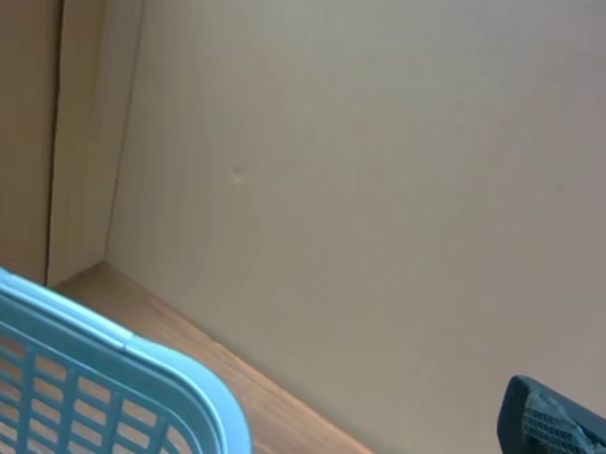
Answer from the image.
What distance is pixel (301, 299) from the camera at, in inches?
I'd estimate 25.7 in.

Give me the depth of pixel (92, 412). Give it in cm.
Estimated at 35.9 cm.

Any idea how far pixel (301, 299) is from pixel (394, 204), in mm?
It's about 182 mm.

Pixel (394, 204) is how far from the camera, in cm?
It's roughly 55.0 cm from the lens.

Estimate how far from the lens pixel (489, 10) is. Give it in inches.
Somewhere near 17.5 in.

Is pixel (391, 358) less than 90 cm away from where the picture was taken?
yes

